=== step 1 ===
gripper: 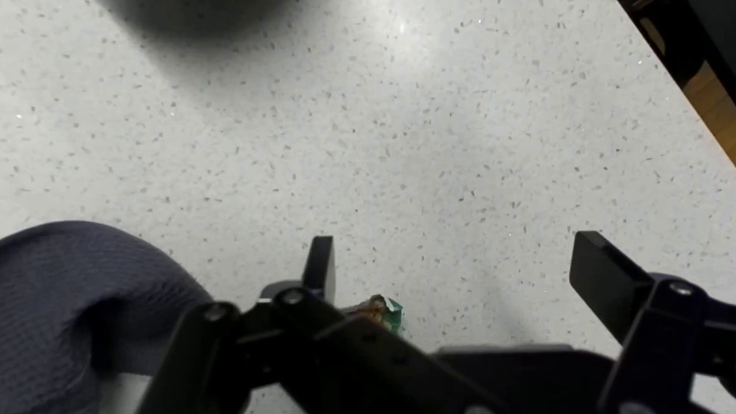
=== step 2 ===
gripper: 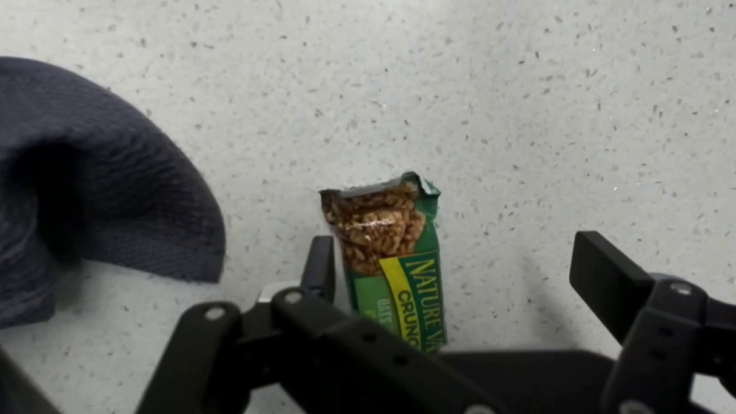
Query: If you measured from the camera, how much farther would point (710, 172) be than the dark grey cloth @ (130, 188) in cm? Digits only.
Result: 3.8
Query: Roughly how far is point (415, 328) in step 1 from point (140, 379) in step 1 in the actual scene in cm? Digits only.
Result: 15.3
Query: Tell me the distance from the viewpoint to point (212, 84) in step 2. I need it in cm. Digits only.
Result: 18.6
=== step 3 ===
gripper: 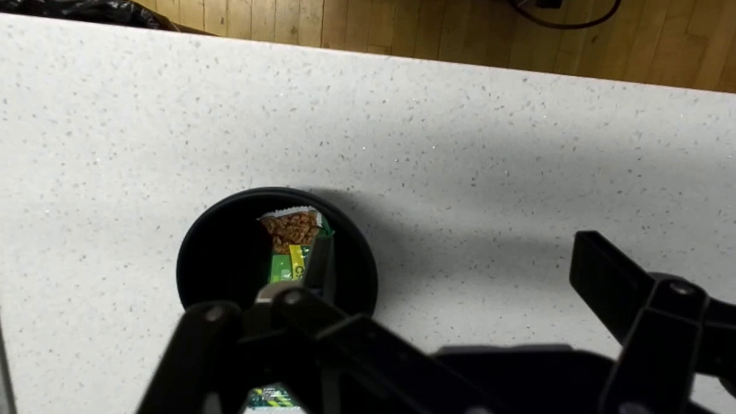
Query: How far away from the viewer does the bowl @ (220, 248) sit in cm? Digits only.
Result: 30.7
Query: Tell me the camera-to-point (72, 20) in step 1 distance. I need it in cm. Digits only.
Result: 22.3
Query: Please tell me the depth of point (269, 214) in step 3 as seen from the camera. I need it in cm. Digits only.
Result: 30.7
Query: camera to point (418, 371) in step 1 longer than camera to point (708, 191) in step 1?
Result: No.
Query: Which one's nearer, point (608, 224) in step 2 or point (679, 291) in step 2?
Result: point (679, 291) in step 2
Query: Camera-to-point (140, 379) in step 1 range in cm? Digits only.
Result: 24.2
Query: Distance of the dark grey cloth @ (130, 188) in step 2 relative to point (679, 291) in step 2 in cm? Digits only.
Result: 18.2
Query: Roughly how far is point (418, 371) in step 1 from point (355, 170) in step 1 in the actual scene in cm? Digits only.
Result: 16.6
